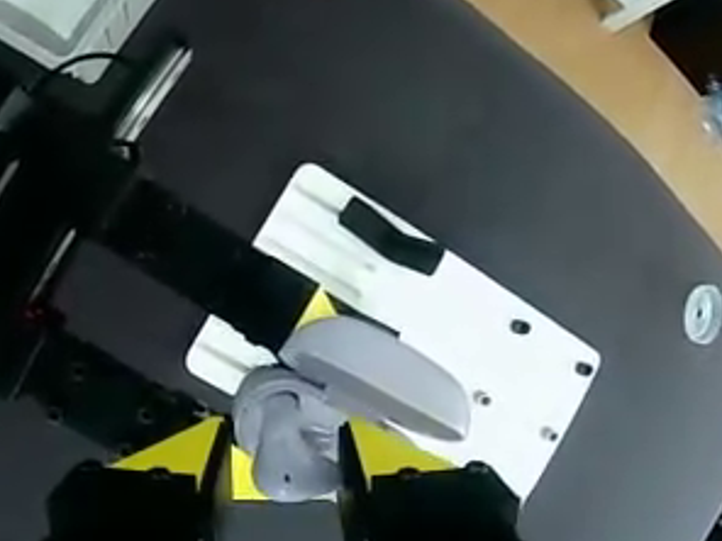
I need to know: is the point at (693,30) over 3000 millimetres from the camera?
No.
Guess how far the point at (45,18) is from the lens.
285 millimetres.
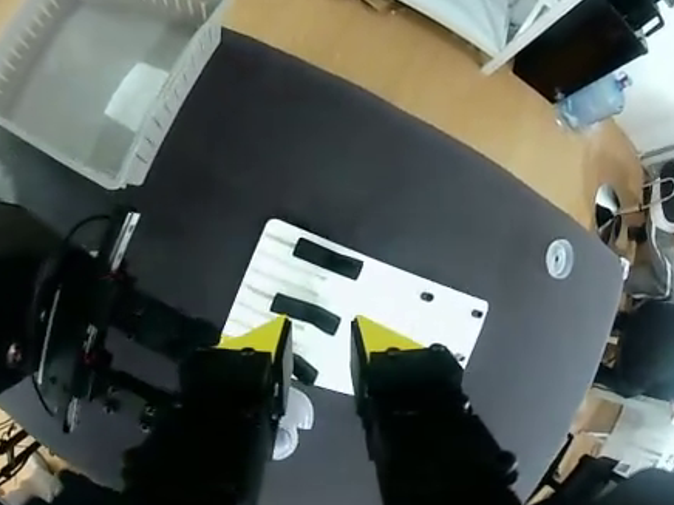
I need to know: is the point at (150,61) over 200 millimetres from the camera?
Yes.
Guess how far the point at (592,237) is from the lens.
460 millimetres.
